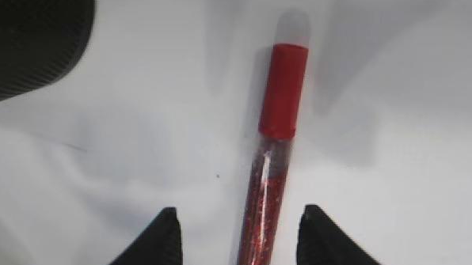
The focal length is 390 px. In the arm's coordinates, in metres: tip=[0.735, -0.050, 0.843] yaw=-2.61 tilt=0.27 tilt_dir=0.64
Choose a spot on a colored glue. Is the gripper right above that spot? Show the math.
Colored glue: at (272, 197)
Where the gripper would land: (258, 164)
Offset right in the picture ≈ 0.006 m
Offset up in the picture ≈ -0.013 m
Picture right, in the arm's axes = (cos(yaw), sin(yaw)) = (cos(-2.61), sin(-2.61)) = (-0.862, -0.507)
Picture up, in the arm's axes = (-sin(yaw), cos(yaw)) = (0.507, -0.862)
Move = offset right × picture right + offset up × picture up = 0.006 × (-0.862, -0.507) + (-0.013) × (0.507, -0.862) = (-0.012, 0.008) m
Goal = tip + move = (0.735, -0.050) + (-0.012, 0.008) = (0.723, -0.042) m
Length of the move = √((-0.012)² + 0.008²) = 0.014 m
Lined up (within 0.02 m)? 0.014 < 0.02, so yes
